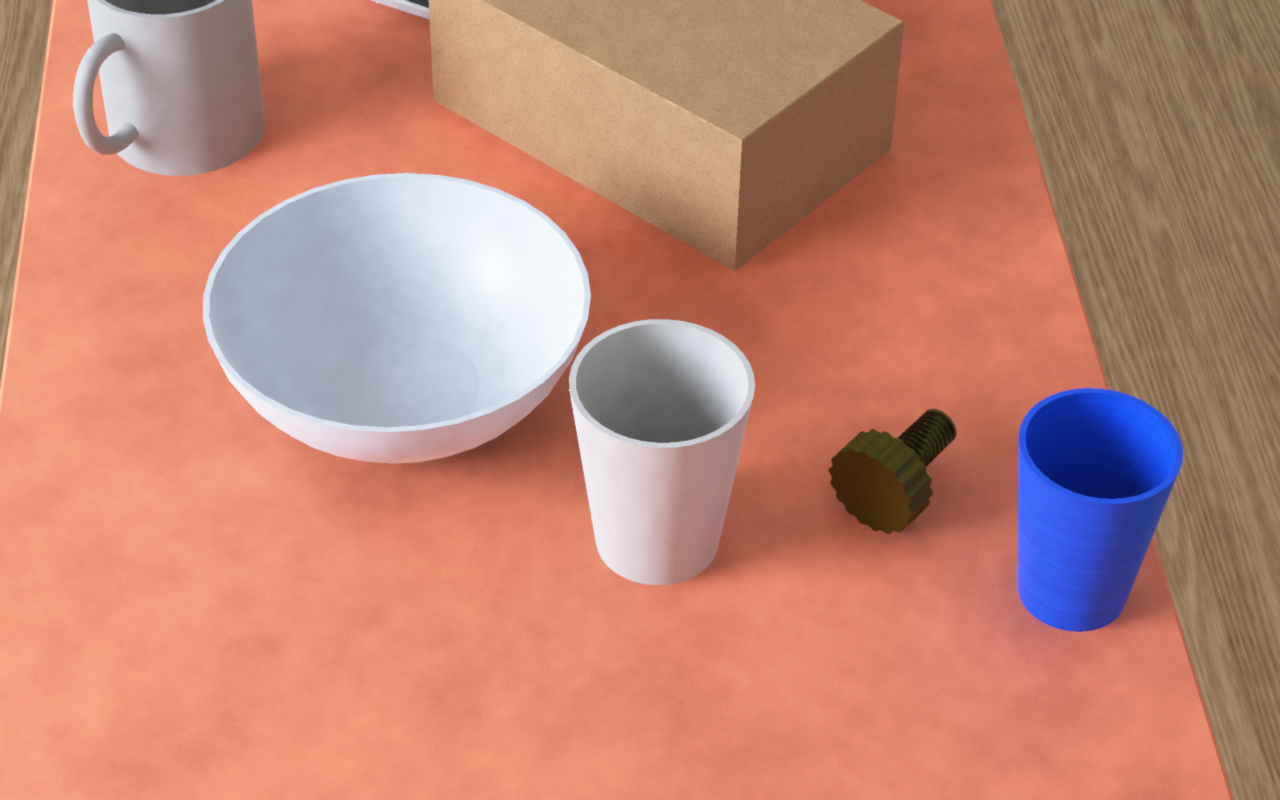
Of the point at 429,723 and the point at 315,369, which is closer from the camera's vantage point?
the point at 429,723

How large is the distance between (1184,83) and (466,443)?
1.825 meters

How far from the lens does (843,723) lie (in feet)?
3.802

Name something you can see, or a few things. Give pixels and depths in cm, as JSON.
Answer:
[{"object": "cup", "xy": [1082, 533], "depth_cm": 114.3}, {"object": "bolt", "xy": [890, 472], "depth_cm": 121.0}]

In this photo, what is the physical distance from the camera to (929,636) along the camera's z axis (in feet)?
3.925

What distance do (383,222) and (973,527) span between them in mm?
341

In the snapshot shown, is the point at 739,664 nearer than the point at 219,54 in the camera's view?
Yes

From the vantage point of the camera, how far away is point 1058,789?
3.722 feet

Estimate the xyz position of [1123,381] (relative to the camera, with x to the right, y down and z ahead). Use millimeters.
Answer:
(470, -18, 2530)

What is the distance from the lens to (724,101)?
133.8cm

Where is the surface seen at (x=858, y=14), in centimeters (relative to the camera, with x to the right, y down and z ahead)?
(11.7, -20.7, 139.4)

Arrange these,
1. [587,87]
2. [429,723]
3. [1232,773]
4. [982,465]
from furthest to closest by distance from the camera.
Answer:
[1232,773] > [587,87] > [982,465] > [429,723]

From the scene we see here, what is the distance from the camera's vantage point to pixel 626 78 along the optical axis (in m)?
1.351

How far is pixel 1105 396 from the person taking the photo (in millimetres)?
1175

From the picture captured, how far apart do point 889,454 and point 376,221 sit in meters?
0.303

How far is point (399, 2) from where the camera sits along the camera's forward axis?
1.534 meters

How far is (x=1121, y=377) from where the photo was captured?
2.534m

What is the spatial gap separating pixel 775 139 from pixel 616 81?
0.293ft
